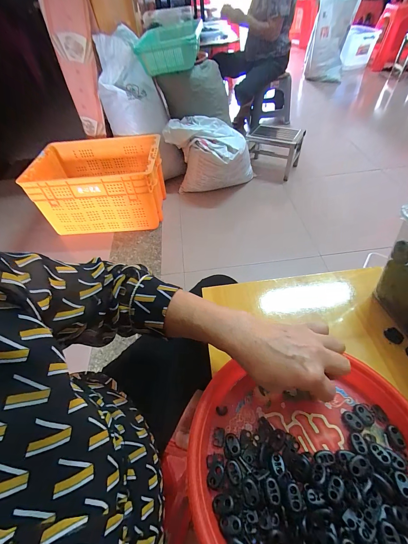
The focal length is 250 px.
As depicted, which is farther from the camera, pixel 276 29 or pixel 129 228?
pixel 276 29

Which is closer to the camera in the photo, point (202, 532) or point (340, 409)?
point (202, 532)

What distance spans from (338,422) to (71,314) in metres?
0.31

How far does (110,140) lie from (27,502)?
4.841 ft

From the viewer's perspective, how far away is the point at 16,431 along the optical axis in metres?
0.17

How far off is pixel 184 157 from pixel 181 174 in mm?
199

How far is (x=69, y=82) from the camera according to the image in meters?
1.23

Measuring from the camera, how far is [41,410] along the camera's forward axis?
17.6 cm

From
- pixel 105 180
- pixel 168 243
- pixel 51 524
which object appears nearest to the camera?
pixel 51 524

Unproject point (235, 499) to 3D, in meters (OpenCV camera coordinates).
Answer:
(0.030, 0.217, 0.237)

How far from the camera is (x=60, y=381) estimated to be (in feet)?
0.62

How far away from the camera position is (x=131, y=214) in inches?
47.84

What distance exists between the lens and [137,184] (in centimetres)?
107.4

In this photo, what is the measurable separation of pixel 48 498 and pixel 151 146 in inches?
54.10

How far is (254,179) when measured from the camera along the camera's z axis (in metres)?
1.57

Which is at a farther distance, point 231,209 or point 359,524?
point 231,209

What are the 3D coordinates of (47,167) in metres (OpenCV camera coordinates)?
(-0.853, -0.570, 1.354)

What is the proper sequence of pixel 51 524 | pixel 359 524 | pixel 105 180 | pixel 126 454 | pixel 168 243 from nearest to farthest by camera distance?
pixel 51 524, pixel 359 524, pixel 126 454, pixel 105 180, pixel 168 243

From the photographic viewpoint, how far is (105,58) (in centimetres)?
106.7

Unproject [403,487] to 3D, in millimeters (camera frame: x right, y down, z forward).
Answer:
(183, 198, 229)

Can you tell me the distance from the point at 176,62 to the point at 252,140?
2.061ft

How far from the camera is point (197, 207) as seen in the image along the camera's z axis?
1434 millimetres

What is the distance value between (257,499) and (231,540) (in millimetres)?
37
